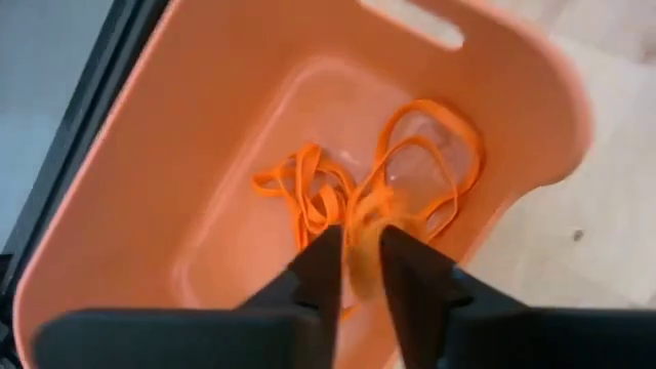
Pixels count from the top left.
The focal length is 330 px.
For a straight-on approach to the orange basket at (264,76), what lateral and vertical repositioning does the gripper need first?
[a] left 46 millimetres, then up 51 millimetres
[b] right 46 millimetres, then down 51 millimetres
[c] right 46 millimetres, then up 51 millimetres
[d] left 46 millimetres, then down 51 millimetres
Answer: a
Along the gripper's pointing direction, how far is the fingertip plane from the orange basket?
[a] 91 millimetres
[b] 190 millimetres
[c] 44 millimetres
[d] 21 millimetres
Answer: a
